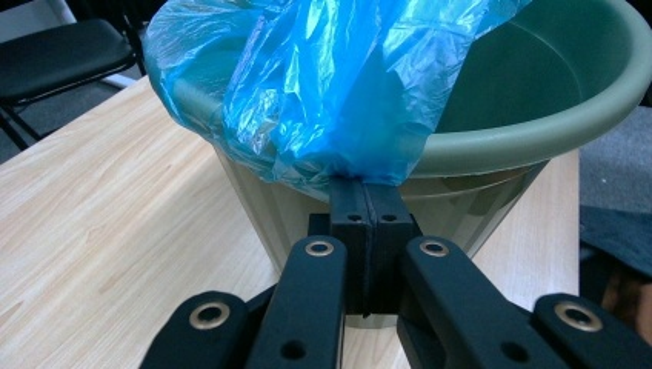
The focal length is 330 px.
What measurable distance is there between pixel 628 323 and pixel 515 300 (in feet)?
0.333

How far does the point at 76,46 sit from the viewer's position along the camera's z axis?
1.006 m

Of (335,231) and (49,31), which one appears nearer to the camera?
(335,231)

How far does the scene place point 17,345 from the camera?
25.3 centimetres

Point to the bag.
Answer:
(323,100)

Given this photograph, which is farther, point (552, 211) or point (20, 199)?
point (20, 199)

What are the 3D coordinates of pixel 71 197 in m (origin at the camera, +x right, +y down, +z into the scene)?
(-0.273, 0.014, 0.355)

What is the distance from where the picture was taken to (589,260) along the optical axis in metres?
0.325

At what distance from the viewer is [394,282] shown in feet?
0.266

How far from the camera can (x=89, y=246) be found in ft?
1.018

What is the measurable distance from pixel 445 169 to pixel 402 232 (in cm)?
2.9

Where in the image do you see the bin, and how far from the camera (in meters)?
[540, 139], 0.095 meters

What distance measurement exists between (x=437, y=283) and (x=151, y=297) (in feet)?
0.916

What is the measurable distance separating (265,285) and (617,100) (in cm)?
25.0

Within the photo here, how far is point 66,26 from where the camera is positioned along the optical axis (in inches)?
43.47

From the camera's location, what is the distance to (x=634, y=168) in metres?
1.171

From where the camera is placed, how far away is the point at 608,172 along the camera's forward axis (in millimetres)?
1162

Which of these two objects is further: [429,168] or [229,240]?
[229,240]

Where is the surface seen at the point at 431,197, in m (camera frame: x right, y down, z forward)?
(0.039, 0.005, 0.124)
